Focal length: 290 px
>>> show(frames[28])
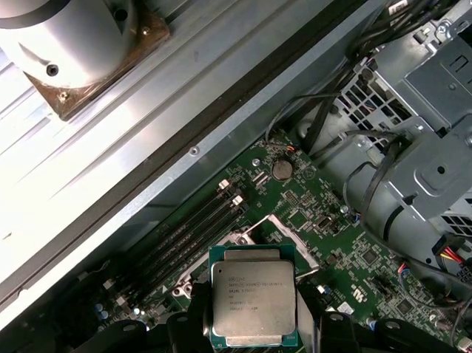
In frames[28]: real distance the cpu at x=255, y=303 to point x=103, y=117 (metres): 0.275
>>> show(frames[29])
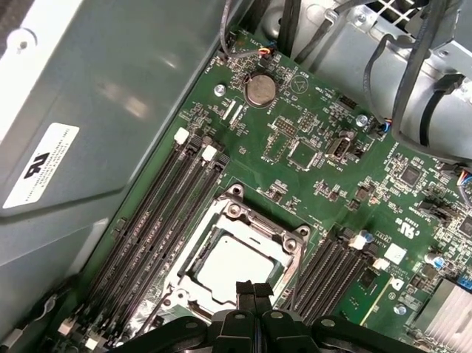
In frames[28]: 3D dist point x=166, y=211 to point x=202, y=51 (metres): 0.186
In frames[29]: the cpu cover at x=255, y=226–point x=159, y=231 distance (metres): 0.066
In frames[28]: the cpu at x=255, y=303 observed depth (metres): 0.144
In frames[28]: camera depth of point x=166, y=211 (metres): 0.277
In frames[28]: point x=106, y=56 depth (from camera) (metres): 0.305
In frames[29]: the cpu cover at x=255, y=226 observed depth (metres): 0.200
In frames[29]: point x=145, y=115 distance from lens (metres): 0.155
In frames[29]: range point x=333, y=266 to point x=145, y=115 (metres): 0.159
